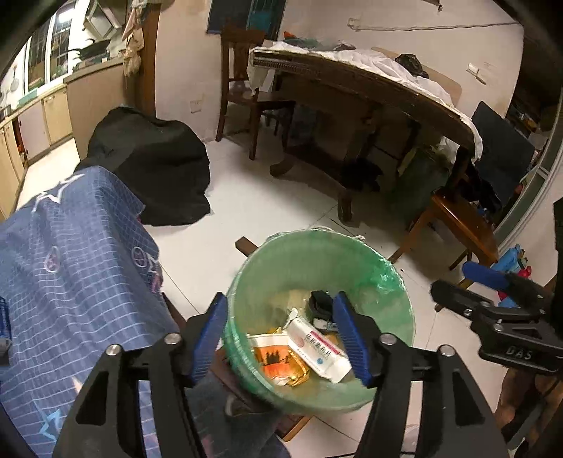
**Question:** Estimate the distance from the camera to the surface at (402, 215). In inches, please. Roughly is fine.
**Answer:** Estimated at 47 in.

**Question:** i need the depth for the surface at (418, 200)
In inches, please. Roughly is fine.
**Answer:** Estimated at 43 in.

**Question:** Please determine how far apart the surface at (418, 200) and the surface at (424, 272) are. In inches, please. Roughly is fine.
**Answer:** Roughly 17 in.

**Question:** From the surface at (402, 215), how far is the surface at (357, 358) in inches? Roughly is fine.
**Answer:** Close to 54 in.

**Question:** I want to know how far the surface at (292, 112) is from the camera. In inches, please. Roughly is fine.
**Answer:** Its depth is about 54 in.

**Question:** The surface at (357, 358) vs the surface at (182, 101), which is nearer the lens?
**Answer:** The surface at (357, 358) is in front.

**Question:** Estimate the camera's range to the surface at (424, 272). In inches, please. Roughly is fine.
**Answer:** 37 in, roughly.

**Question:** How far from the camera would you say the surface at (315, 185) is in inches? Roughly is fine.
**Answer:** Its depth is about 49 in.

